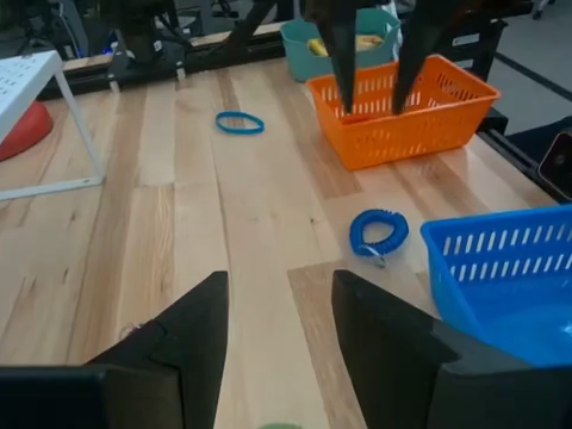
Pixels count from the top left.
Operator: Distance the end effector must still advance to draw even with the blue basket @ (528, 279), in inches? Leave out the unit.
Robot: 5.1
Operator: Sideways move to line up with the blue basket @ (528, 279), please. I need it in inches.
Robot: right: 6.9
